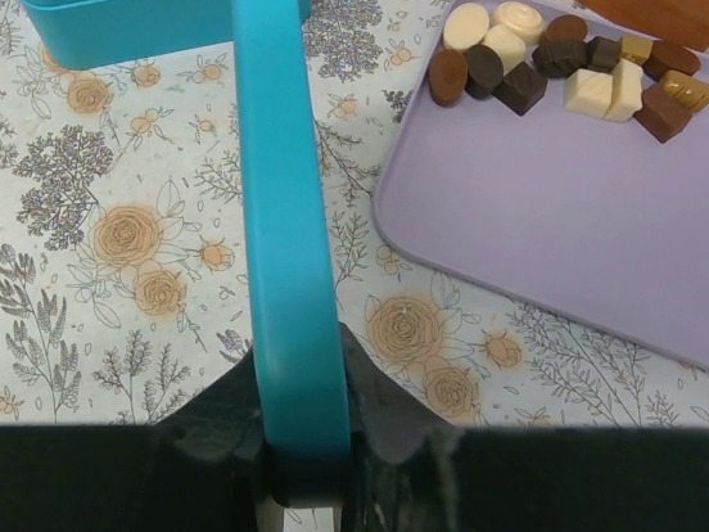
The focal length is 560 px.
Input: Which of the teal lid at (278, 144) and the teal box at (149, 9) is at the greater distance from the camera?
Output: the teal box
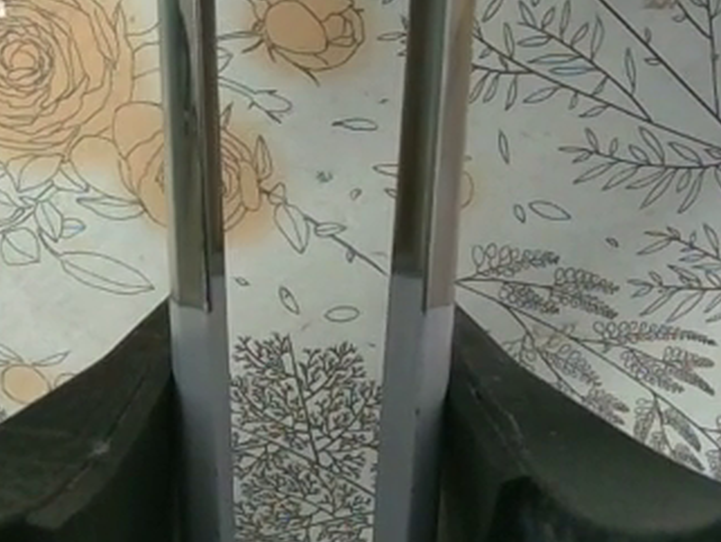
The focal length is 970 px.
Input: Which of the spot at pixel (697, 354) and the spot at pixel (504, 392) is at the greater distance from the camera?
Output: the spot at pixel (697, 354)
